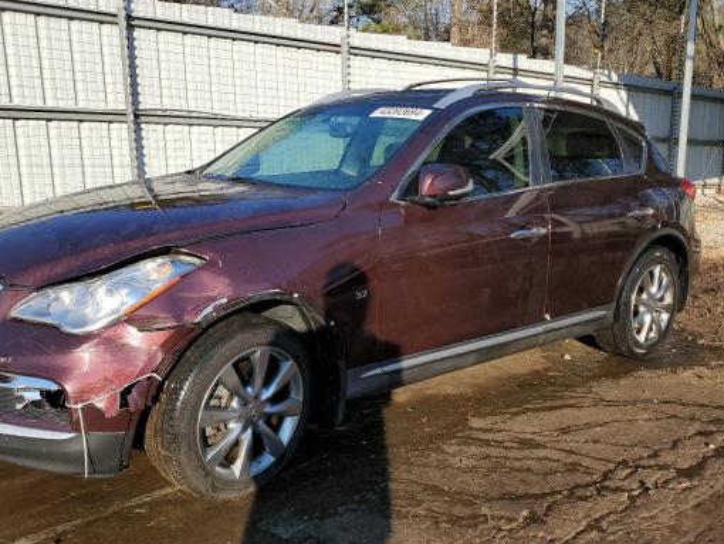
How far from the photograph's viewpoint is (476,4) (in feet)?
71.1

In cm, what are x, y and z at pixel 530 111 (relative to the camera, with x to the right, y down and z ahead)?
(101, -97, 447)

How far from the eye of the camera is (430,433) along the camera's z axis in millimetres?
3964

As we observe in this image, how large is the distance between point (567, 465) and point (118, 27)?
8054 millimetres

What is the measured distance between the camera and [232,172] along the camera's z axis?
170 inches

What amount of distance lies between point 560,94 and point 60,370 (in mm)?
3713

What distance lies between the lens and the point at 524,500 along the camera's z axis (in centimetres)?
327

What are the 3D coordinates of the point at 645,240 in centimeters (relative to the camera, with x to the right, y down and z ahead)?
(193, -21, 507)

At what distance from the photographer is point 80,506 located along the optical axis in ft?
10.3

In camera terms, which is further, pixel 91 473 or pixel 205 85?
pixel 205 85

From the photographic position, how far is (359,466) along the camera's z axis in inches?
140

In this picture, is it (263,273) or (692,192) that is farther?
(692,192)

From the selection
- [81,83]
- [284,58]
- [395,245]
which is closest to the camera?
[395,245]

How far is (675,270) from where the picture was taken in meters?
5.47

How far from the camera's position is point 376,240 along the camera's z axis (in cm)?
350

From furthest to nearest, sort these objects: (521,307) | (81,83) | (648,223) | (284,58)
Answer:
(284,58) > (81,83) > (648,223) > (521,307)

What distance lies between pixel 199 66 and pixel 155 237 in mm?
7784

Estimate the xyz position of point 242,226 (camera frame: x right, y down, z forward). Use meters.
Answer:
(-0.52, -0.20, 3.15)

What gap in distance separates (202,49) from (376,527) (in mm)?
8517

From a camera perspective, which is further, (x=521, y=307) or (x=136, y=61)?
(x=136, y=61)

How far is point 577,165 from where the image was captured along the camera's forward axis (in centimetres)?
472

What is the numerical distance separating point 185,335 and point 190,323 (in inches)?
2.2

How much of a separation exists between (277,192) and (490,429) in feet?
5.72
